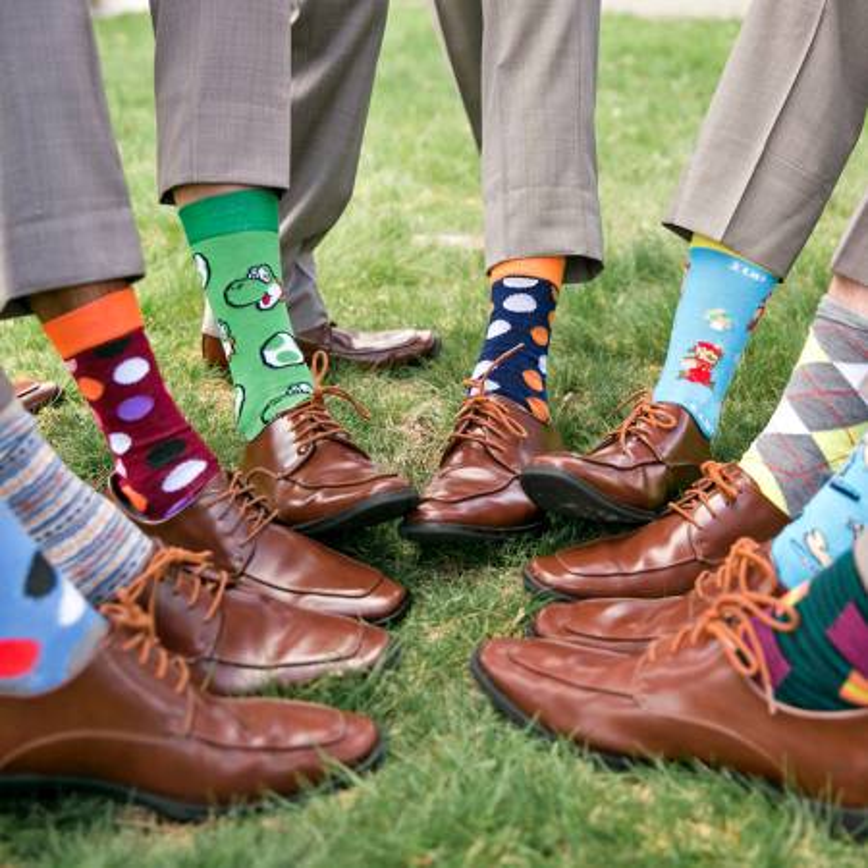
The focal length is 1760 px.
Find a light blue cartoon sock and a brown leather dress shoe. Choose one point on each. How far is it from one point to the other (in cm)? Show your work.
Light blue cartoon sock: at (712, 328), depth: about 161.7 cm
Brown leather dress shoe: at (274, 554), depth: about 148.9 cm
Difference across the image: about 43.8 cm
Depth difference = 161.7 - 148.9 = 12.8 cm
Distance = sqrt(difference across the image^2 + depth difference^2) = sqrt(43.8^2 + 12.8^2) = 45.6 cm
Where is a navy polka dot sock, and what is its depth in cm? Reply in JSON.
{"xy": [521, 342], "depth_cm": 167.6}
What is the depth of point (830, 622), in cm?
126.2
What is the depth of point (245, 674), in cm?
137.7
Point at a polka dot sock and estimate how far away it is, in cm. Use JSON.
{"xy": [134, 406], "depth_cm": 144.6}
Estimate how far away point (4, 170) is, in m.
1.37
